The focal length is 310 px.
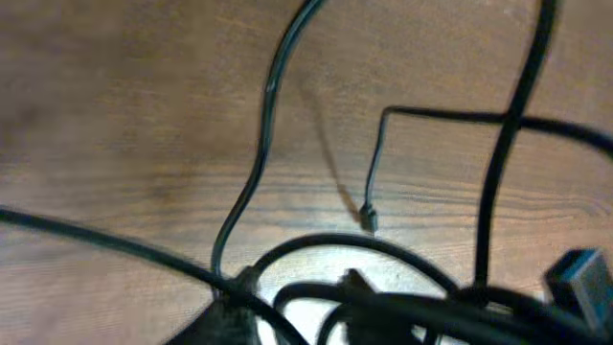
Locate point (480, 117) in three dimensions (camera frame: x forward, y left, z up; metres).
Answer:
(0.242, -0.136, 0.044)

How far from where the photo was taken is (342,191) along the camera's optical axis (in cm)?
18.8

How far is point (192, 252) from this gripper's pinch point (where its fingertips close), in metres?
0.077

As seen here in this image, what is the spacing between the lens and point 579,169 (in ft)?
1.114

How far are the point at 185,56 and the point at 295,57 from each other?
0.179 ft

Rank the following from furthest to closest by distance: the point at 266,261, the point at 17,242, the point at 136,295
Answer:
the point at 266,261 → the point at 136,295 → the point at 17,242

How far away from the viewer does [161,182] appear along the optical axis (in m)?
0.139

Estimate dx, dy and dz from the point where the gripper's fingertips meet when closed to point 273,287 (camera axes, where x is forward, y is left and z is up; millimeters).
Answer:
(79, 18, -31)

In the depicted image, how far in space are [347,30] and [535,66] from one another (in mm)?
204

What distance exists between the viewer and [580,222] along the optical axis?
360mm

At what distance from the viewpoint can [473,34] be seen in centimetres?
22.6

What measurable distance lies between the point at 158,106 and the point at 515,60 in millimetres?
274

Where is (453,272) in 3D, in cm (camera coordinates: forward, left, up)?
(25.3, -12.0, -8.1)

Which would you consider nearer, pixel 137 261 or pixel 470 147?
pixel 137 261

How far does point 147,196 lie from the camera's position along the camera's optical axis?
137 millimetres

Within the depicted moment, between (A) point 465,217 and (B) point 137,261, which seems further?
(A) point 465,217

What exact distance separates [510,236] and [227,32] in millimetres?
296

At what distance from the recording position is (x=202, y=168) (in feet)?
0.482

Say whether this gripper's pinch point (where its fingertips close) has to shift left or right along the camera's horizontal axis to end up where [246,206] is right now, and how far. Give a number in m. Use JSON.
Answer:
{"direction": "left", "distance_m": 0.030}

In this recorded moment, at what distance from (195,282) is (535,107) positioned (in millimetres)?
313

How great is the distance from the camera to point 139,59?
0.422 ft

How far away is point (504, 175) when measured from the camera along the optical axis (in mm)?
269

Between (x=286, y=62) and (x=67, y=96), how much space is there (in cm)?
9.6

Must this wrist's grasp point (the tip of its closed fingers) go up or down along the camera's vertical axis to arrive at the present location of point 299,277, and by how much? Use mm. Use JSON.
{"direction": "down", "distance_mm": 27}

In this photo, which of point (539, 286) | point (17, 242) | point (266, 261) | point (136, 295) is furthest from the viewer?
point (539, 286)

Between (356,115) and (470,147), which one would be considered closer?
(356,115)

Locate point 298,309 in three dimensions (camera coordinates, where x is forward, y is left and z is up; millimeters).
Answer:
(185, 5, -81)
